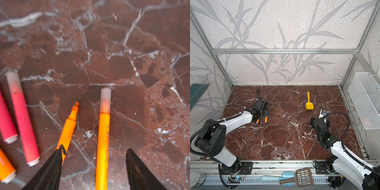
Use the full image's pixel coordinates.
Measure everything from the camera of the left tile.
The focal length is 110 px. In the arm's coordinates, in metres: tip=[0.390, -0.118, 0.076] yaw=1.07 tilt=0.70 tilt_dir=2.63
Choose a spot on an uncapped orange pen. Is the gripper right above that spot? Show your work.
Uncapped orange pen: at (70, 128)
Where the gripper would land: (92, 142)
Error right in the picture ≈ -0.033 m
Error up in the picture ≈ 0.020 m
Picture right, in the arm's axes = (cos(yaw), sin(yaw)) = (cos(1.07), sin(1.07)) = (0.480, 0.877)
Picture up, in the arm's axes = (-sin(yaw), cos(yaw)) = (-0.877, 0.480)
Move = error right × picture right + error up × picture up = -0.033 × (0.480, 0.877) + 0.020 × (-0.877, 0.480) = (-0.033, -0.019) m
New position = tip + move = (0.390, -0.118) + (-0.033, -0.019) = (0.357, -0.137) m
Length of the move = √((-0.033)² + (-0.019)²) = 0.038 m
Lined up (within 0.02 m)? 0.038 ≥ 0.02, so no
